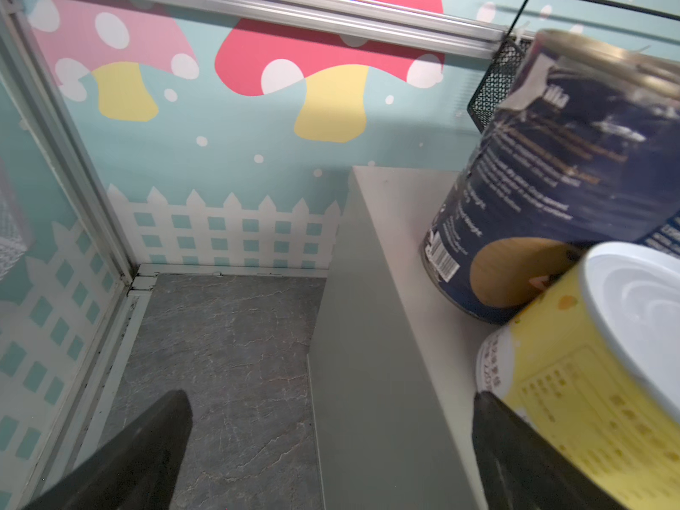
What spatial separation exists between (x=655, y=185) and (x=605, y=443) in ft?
0.250

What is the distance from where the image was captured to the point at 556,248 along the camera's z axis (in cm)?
11.7

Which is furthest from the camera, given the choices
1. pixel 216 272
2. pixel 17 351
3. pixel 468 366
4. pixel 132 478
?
pixel 216 272

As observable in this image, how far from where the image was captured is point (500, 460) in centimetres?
8.1

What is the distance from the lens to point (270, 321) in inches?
20.11

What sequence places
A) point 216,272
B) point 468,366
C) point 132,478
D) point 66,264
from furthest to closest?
point 216,272 > point 66,264 > point 468,366 > point 132,478

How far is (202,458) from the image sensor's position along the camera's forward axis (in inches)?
14.62

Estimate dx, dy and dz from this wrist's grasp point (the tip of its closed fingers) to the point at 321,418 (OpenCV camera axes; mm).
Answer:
(-20, 150, 280)

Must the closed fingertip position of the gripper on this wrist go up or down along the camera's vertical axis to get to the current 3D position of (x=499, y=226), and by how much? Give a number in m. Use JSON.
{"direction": "up", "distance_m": 0.059}

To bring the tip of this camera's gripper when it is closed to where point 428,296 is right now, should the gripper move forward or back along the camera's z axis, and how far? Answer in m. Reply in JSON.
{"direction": "forward", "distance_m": 0.063}

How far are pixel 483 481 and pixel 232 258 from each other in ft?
1.829

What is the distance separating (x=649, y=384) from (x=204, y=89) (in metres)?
0.444

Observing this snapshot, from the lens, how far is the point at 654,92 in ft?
0.268

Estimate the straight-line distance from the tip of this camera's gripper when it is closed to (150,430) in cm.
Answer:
5.1

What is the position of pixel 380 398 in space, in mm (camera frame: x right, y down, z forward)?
(25, 84, 184)

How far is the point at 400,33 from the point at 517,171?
0.949ft

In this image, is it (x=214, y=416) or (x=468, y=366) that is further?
(x=214, y=416)

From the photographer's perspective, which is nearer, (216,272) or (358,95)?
(358,95)

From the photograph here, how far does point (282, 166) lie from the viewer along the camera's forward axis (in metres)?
0.452

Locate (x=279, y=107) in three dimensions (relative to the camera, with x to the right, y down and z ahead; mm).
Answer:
(-84, -192, 388)

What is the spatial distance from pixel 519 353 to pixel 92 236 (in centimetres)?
58.6

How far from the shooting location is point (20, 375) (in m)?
0.339

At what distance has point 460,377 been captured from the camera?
0.132m

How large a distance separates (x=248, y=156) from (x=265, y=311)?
25.5 cm

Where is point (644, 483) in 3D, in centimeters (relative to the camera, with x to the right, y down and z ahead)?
(8.3, 5.8, 8.3)

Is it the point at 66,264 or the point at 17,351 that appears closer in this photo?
the point at 17,351

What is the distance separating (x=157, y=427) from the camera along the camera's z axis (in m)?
0.080
